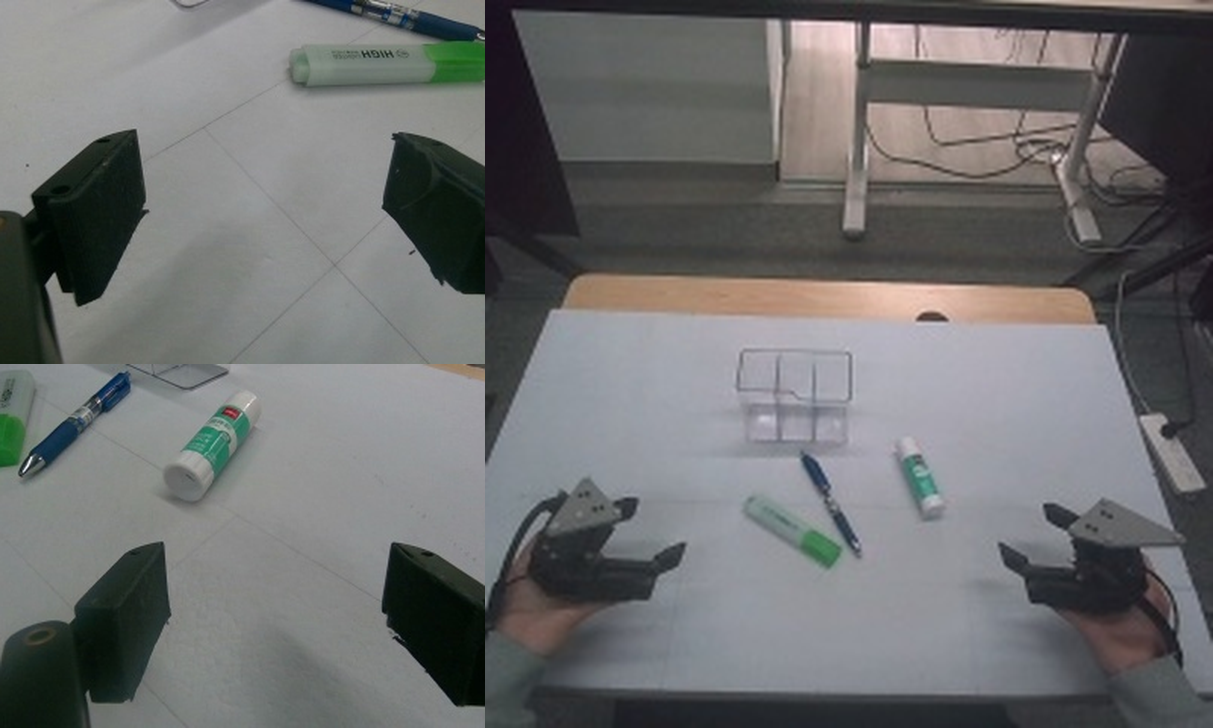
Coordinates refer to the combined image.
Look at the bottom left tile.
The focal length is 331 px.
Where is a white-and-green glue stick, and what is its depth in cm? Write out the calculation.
Position in the image: (211, 445)
Opposite edges: (198, 430), (230, 459)
Size in the image = sqrt((230 - 198)^2 + (459 - 430)^2) = 43 px
True size ≈ 2.5 cm
Depth = focal length * true size / size in the image = 331 * 2.5 / 43 = 19.2 cm
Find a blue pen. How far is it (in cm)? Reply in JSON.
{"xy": [73, 422], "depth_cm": 22.6}
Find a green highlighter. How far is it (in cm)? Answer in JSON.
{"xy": [2, 417], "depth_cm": 21.7}
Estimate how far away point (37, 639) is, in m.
0.062
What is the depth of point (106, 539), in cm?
17.1
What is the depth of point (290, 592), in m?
0.154
